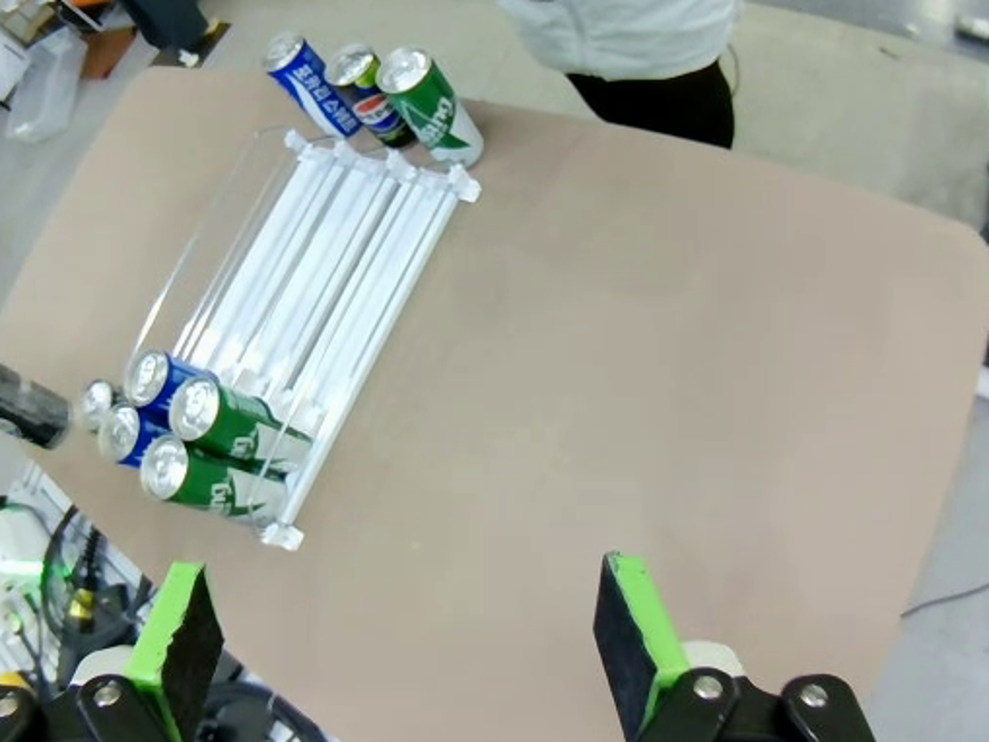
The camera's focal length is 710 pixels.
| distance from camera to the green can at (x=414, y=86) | 22.3 inches |
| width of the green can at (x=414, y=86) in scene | 1.9 inches |
